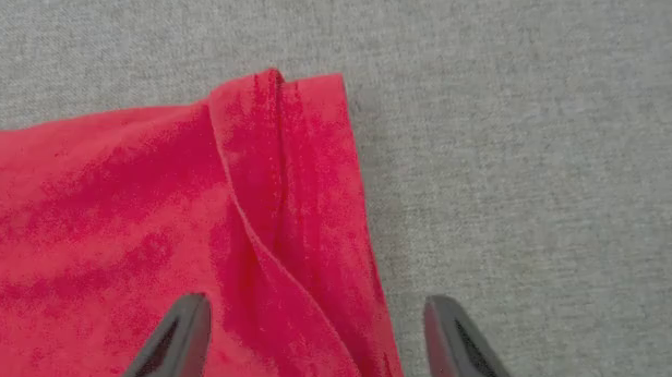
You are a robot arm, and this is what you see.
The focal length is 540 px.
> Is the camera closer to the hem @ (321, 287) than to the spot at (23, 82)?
yes
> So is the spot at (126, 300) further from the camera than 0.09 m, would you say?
yes
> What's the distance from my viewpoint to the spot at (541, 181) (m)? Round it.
0.15 m
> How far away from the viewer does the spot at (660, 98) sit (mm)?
161 mm
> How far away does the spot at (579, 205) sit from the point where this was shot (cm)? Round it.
15 cm
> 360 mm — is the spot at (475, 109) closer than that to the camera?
yes
